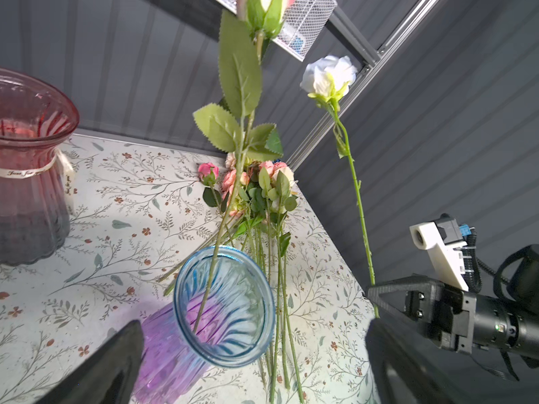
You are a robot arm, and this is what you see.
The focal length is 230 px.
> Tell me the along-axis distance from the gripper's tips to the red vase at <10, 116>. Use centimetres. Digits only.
19.2
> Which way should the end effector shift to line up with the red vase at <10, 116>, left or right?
left
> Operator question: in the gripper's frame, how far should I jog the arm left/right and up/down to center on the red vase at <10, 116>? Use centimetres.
25.3 left, then 5.6 up
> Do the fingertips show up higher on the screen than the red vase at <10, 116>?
no
